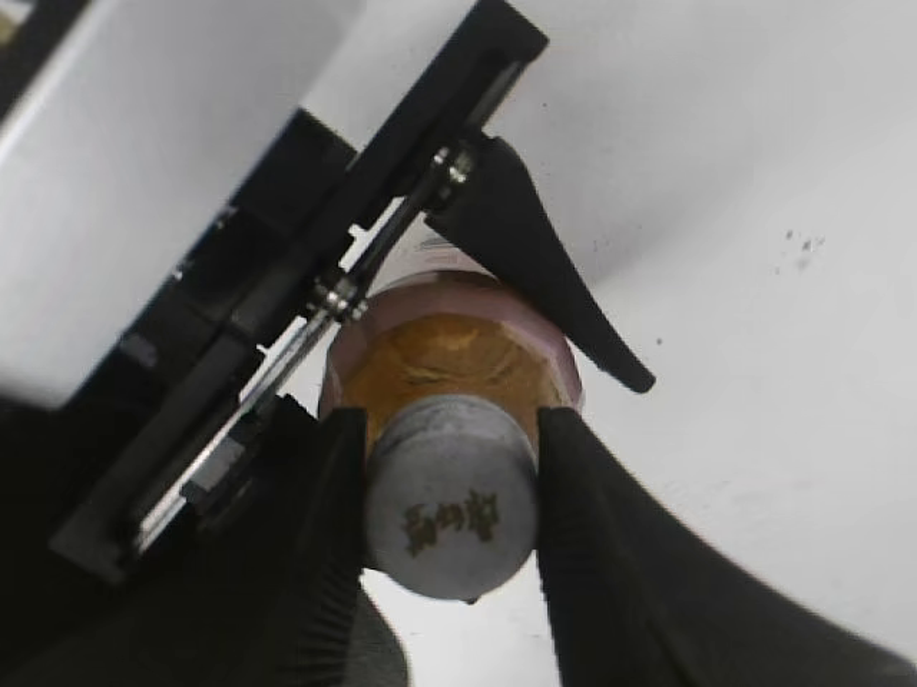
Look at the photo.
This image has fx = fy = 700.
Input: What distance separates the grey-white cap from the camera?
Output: Around 0.104 m.
